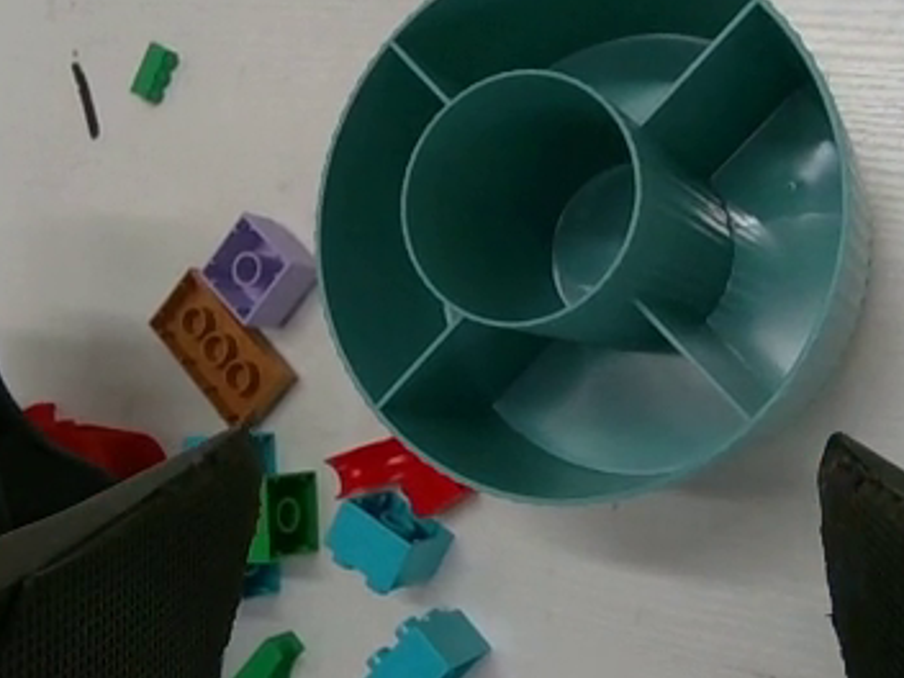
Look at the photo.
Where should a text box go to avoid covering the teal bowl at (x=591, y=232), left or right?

left

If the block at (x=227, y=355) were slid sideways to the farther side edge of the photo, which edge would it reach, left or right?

right

